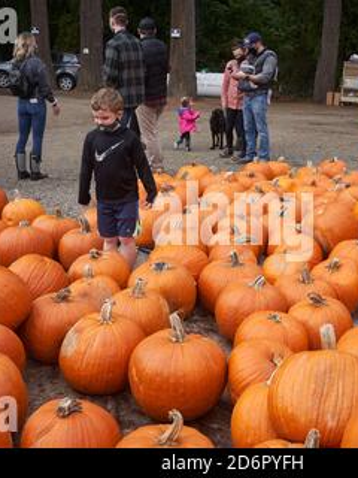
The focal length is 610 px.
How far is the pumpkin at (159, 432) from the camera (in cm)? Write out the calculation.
Edges: (116, 445), (214, 445)
Actual span ~ 38.0 cm
Span in the image = 214 - 116 = 98 px
Depth = focal length * actual span / span in the image = 610 * 38.0 / 98 = 236.5 cm
